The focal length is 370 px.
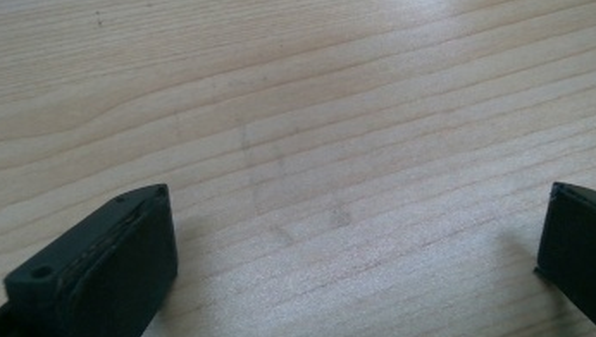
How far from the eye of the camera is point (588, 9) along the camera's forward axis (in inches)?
5.24

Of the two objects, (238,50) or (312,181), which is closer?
(312,181)

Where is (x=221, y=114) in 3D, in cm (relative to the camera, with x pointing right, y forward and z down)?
(-2.4, 11.9, -1.7)

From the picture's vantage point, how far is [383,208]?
0.102 metres

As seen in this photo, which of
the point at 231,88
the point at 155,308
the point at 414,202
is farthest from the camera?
the point at 231,88

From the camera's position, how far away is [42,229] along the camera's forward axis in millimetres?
105

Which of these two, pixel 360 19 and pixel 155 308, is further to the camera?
pixel 360 19

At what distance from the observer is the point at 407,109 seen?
117 millimetres

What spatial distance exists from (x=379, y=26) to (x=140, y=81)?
8.5 centimetres

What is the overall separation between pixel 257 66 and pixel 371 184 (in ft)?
0.186

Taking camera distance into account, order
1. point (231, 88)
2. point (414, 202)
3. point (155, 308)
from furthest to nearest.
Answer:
point (231, 88) > point (414, 202) > point (155, 308)

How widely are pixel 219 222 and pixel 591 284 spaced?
8.6 centimetres

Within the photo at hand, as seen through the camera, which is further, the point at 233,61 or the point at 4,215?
the point at 233,61

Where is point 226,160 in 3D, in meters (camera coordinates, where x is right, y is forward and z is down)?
(-0.021, 0.112, -0.002)

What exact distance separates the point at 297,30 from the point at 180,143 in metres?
0.058

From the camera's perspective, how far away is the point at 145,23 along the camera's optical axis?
5.49 inches

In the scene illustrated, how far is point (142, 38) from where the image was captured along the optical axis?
0.446ft

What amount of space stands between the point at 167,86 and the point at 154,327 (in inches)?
2.93

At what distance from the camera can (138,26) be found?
13.9 centimetres

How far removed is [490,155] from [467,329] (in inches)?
1.98

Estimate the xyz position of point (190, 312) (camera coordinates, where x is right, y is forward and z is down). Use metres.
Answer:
(-0.027, 0.093, 0.036)

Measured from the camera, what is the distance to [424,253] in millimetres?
96

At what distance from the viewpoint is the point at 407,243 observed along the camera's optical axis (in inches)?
3.84
